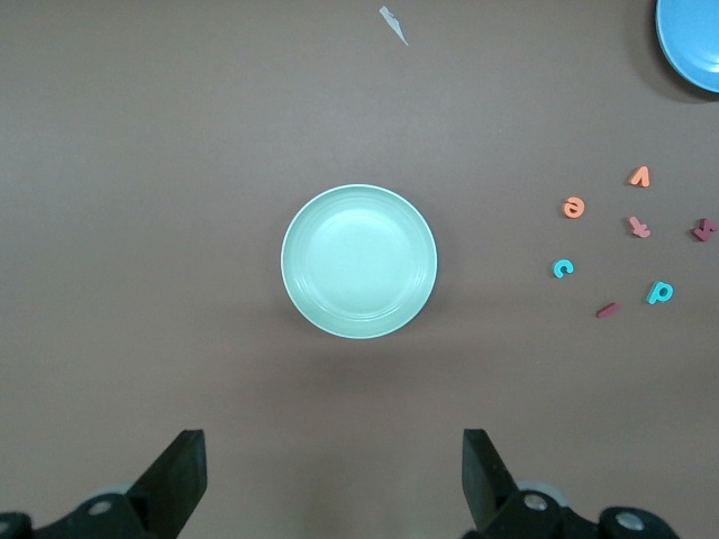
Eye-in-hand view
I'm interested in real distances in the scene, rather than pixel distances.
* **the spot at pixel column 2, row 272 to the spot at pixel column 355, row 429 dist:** 53.4 centimetres
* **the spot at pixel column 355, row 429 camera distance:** 61.5 centimetres
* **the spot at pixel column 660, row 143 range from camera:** 54.1 centimetres
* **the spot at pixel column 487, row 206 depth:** 56.0 centimetres
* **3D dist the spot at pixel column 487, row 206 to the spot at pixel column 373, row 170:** 15.3 centimetres
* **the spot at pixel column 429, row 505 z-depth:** 63.1 centimetres
